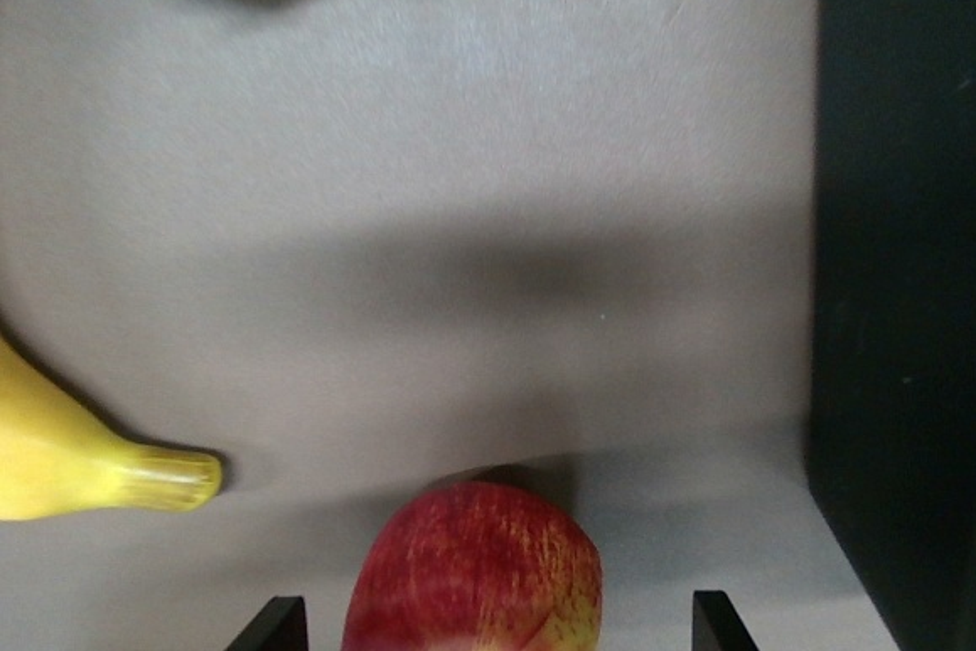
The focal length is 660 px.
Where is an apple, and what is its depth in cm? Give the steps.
Position in the image: (471, 624)
Edges: (346, 618), (600, 618)
Span in the image = 600 − 346 = 254 px
Real span ≈ 6.2 cm
Distance from the camera = focal length × real span ÷ span in the image = 660 × 6.2 ÷ 254 = 16.1 cm
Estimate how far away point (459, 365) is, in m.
0.188
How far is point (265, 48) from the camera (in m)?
0.158
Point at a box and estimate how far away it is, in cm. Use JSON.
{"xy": [944, 338], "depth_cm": 12.1}
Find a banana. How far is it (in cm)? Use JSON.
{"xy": [83, 462], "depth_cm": 17.2}
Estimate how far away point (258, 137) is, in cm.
16.5
